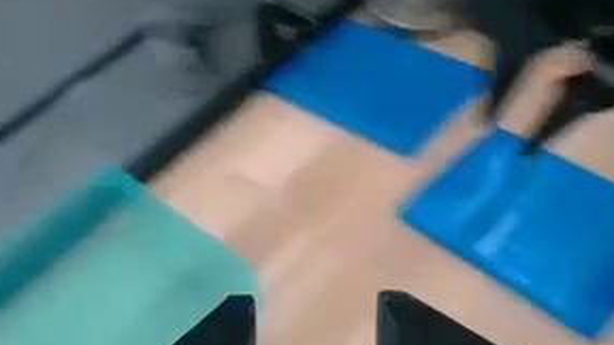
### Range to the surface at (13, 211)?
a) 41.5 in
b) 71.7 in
b

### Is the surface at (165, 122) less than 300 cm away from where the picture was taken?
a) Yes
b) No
a

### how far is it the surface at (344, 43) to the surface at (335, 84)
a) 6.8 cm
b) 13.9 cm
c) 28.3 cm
a

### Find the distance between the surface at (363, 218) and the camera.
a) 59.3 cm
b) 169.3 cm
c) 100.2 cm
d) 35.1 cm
a

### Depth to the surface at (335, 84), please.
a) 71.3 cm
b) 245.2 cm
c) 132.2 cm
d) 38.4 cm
a

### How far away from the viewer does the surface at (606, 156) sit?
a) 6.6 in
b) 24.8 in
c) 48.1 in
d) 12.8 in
b

